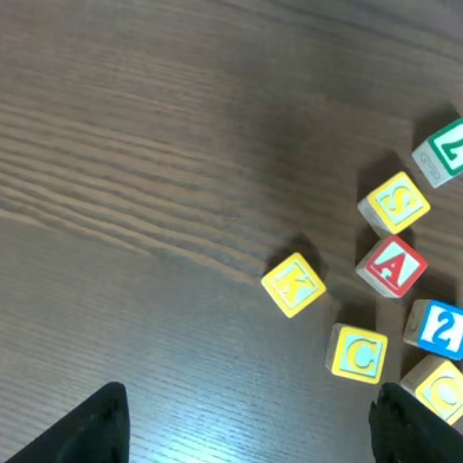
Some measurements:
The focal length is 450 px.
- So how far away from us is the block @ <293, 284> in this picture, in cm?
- Around 27.9 centimetres
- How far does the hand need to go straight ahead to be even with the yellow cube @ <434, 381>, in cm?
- Around 13.8 centimetres
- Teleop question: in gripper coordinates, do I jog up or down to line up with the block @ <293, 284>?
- Down
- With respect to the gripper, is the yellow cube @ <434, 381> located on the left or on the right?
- Right
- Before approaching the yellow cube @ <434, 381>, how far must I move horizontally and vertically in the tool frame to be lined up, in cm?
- 11.5 centimetres to the right, 11.9 centimetres down
